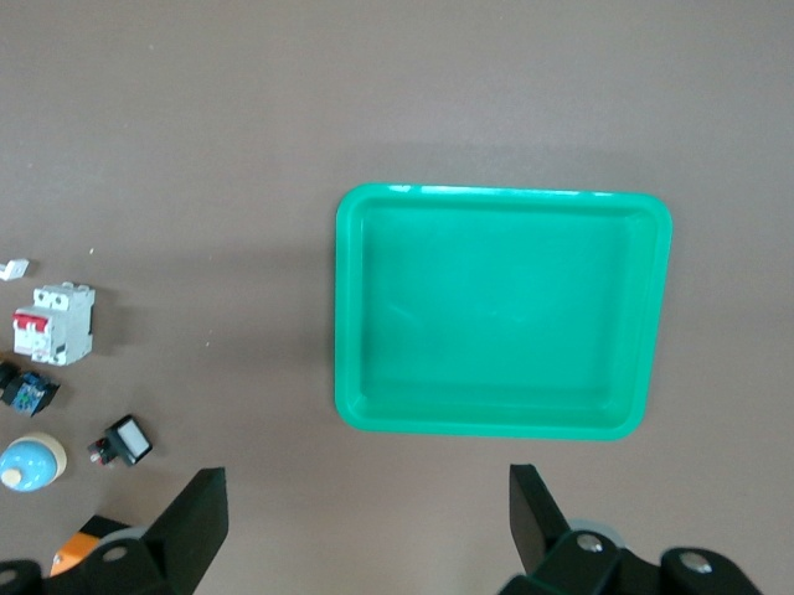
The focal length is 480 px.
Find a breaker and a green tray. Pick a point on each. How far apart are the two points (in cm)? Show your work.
Breaker: pixel (51, 329), depth ≈ 47.0 cm
Green tray: pixel (498, 309), depth ≈ 51.7 cm
Offset in the image plane ≈ 45.1 cm
Depth offset = 51.7 − 47.0 = 4.7 cm
Total distance = √(offset in the image plane² + depth offset²) = √(45.1² + 4.7²) = 45.3 cm
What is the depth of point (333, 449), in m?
0.56
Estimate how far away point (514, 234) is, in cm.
49.9
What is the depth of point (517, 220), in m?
0.50
